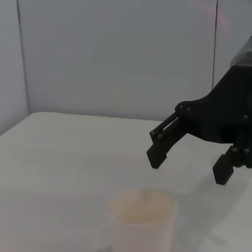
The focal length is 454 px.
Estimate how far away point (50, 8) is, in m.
0.897
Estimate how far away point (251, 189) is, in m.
0.672
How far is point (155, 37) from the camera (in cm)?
88.0
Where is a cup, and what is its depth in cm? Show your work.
Position in the image: (141, 240)
Endpoints: (112, 239), (171, 239)
Size in the image = 171 - 112 = 59 px
Physical size: about 5.8 cm
Depth = focal length * physical size / size in the image = 454 * 5.8 / 59 = 44.6 cm
